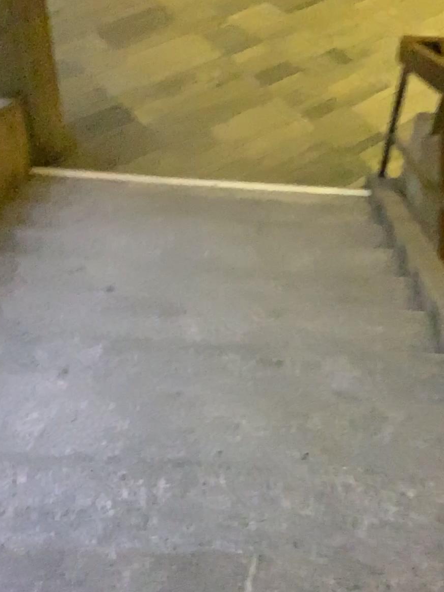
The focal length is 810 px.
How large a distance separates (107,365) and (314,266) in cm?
127

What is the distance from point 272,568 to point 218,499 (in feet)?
0.94

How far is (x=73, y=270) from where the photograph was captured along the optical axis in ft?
10.9

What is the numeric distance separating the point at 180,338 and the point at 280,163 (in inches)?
91.7

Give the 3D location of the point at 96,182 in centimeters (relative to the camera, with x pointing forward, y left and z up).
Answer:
(452, 69, 62)

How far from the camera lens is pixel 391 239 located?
387 centimetres

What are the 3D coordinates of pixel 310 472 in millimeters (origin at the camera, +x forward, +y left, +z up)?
(2122, -235, -469)

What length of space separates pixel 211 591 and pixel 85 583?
265mm

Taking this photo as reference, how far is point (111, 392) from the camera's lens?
7.98ft

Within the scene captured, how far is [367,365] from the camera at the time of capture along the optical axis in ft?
8.87

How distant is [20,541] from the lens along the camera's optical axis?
5.89 feet

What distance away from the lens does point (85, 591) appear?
1.68 metres

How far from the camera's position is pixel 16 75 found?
4275 mm

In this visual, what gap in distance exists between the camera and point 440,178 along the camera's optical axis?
154 inches

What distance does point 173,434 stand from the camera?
2.23 m

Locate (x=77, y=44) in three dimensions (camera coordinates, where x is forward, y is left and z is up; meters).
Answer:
(4.69, 0.81, 1.41)
